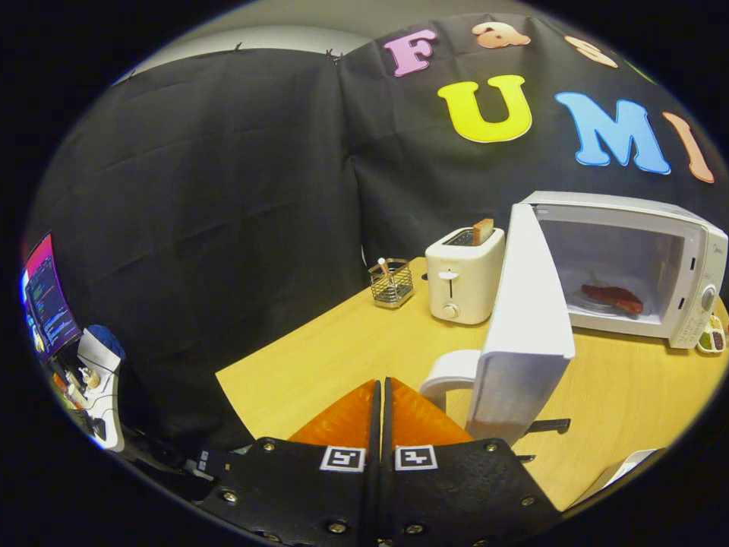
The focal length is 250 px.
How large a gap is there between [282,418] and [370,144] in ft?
3.369

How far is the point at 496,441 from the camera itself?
5.9 cm

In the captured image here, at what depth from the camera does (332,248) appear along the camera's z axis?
37.83 inches

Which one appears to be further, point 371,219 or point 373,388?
point 371,219

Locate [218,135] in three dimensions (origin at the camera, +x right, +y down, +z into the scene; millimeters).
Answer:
(-495, -522, 587)

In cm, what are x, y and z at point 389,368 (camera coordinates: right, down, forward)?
(3.9, 17.5, 37.3)

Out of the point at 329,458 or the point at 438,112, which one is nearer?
the point at 329,458

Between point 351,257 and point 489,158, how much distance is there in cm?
68.2

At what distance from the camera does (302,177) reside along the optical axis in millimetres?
824

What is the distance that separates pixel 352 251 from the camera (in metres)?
1.032

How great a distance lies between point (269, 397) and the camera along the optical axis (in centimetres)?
35.1

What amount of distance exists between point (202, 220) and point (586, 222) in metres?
0.896

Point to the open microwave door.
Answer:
[525, 327]

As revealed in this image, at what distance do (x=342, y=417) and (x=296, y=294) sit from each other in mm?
827

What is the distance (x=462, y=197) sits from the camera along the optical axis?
736mm

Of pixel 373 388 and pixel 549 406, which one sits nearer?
pixel 373 388

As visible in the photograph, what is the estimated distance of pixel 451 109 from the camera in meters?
0.623

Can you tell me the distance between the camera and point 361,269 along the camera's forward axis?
107.8 cm
